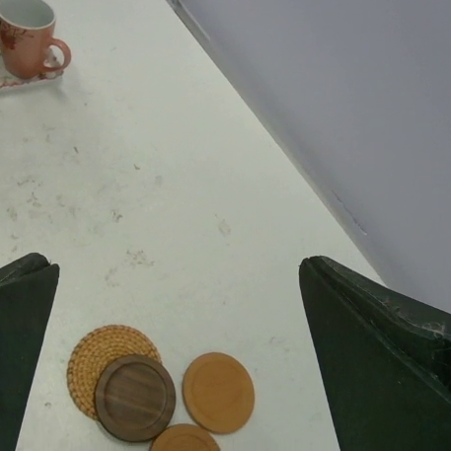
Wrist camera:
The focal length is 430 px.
Input: Quick sanity check: is the smooth coaster at 217,387 closer than 20 cm to the end effector tips? Write 1 for yes and 0 for no.
Output: 0
Input: Quick sanity check: is the dark brown coaster at 136,391 closer than 27 cm to the end effector tips? Write 1 for yes and 0 for no.
Output: 0
